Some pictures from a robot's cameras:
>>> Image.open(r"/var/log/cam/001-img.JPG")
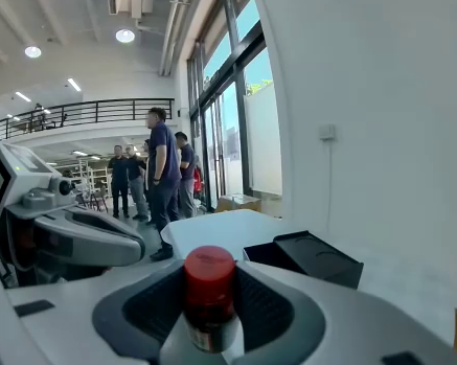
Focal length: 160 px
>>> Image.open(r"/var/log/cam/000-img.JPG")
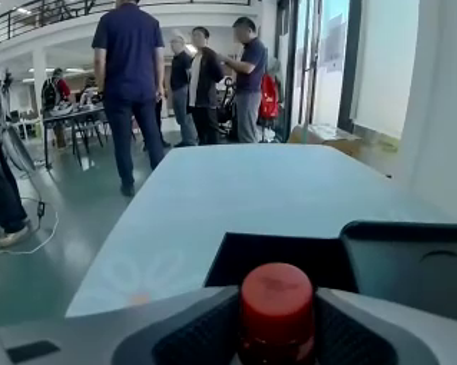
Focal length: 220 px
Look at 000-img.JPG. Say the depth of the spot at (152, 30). 1.600 m.
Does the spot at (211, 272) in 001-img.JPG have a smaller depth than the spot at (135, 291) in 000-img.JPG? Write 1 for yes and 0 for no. 1
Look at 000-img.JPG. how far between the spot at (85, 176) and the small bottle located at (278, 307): 3.155 m.
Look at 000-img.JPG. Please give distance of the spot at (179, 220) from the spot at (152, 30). 1.896 m.
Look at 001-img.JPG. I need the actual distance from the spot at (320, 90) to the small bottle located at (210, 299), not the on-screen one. 1.140 m.
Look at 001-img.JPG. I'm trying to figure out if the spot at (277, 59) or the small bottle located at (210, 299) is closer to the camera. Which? The small bottle located at (210, 299).
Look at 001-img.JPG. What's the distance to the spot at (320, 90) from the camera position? 0.831 m.
